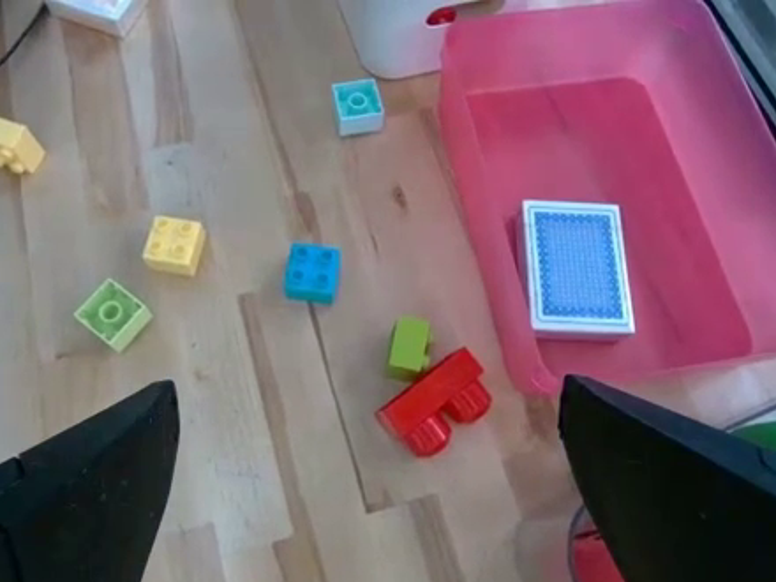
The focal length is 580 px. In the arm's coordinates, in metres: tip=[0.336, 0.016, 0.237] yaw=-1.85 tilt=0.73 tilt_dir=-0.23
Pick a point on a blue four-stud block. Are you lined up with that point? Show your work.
Blue four-stud block: at (313, 274)
Where the gripper would land if it went straight down: (365, 495)
Error right in the image ~ -0.031 m
Error up in the image ~ 0.133 m
Image right, in the arm's axes = (cos(yaw), sin(yaw)) = (cos(-1.85), sin(-1.85)) = (-0.276, -0.961)
Image up, in the arm's axes = (-sin(yaw), cos(yaw)) = (0.961, -0.276)
Move = error right * image right + error up * image up = -0.031 * (-0.276, -0.961) + 0.133 * (0.961, -0.276) = (0.136, -0.007) m
Target = tip + move = (0.336, 0.016) + (0.136, -0.007) = (0.472, 0.009) m
Length of the move = sqrt(0.136**2 + (-0.007)**2) = 0.136 m
Lined up (within 0.02 m)? 0.136 >= 0.02, so no
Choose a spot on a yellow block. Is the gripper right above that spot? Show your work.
Yellow block: at (173, 246)
Where the gripper would land if it went straight down: (365, 495)
Error right in the image ~ -0.121 m
Error up in the image ~ 0.151 m
Image right, in the arm's axes = (cos(yaw), sin(yaw)) = (cos(-1.85), sin(-1.85)) = (-0.276, -0.961)
Image up, in the arm's axes = (-sin(yaw), cos(yaw)) = (0.961, -0.276)
Move = error right * image right + error up * image up = -0.121 * (-0.276, -0.961) + 0.151 * (0.961, -0.276) = (0.179, 0.075) m
Target = tip + move = (0.336, 0.016) + (0.179, 0.075) = (0.515, 0.091) m
Length of the move = sqrt(0.179**2 + 0.075**2) = 0.194 m
Lined up (within 0.02 m)? 0.194 >= 0.02, so no
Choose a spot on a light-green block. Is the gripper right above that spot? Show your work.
Light-green block: at (111, 316)
Where the gripper would land if it went straight down: (365, 495)
Error right in the image ~ -0.157 m
Error up in the image ~ 0.105 m
Image right, in the arm's axes = (cos(yaw), sin(yaw)) = (cos(-1.85), sin(-1.85)) = (-0.276, -0.961)
Image up, in the arm's axes = (-sin(yaw), cos(yaw)) = (0.961, -0.276)
Move = error right * image right + error up * image up = -0.157 * (-0.276, -0.961) + 0.105 * (0.961, -0.276) = (0.144, 0.122) m
Target = tip + move = (0.336, 0.016) + (0.144, 0.122) = (0.480, 0.138) m
Length of the move = sqrt(0.144**2 + 0.122**2) = 0.189 m
Lined up (within 0.02 m)? 0.189 >= 0.02, so no
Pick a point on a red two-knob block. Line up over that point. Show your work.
Red two-knob block: at (434, 404)
Where the gripper would land if it went straight down: (365, 495)
Error right in the image ~ 0.039 m
Error up in the image ~ 0.048 m
Image right, in the arm's axes = (cos(yaw), sin(yaw)) = (cos(-1.85), sin(-1.85)) = (-0.276, -0.961)
Image up, in the arm's axes = (-sin(yaw), cos(yaw)) = (0.961, -0.276)
Move = error right * image right + error up * image up = 0.039 * (-0.276, -0.961) + 0.048 * (0.961, -0.276) = (0.035, -0.051) m
Target = tip + move = (0.336, 0.016) + (0.035, -0.051) = (0.371, -0.035) m
Length of the move = sqrt(0.035**2 + (-0.051)**2) = 0.062 m
Lined up before moving (within 0.02 m)? 0.062 >= 0.02, so no
